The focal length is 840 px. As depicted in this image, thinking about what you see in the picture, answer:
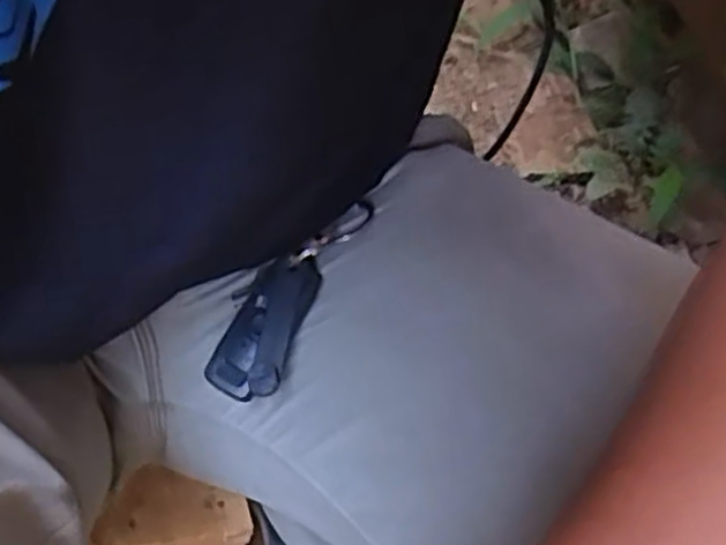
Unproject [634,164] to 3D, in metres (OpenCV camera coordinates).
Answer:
(0.295, -0.109, 1.022)

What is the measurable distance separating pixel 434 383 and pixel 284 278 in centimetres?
8.7

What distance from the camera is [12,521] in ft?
0.864

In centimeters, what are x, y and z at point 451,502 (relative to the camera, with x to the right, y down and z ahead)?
(3.6, 9.6, 34.1)

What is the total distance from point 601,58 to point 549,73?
0.337 feet

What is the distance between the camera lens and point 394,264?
1.316 ft

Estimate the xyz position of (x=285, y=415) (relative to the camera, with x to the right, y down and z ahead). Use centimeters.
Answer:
(-3.7, 6.9, 39.2)

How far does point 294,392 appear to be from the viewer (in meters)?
0.393

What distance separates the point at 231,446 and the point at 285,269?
9.8 cm

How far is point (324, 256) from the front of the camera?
412 mm

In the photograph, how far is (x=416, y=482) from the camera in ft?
1.154

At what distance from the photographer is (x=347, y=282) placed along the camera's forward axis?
403 millimetres

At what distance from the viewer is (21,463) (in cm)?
28.3

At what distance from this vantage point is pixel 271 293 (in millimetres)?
394

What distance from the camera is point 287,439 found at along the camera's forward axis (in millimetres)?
388

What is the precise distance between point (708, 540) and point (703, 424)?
0.029 m
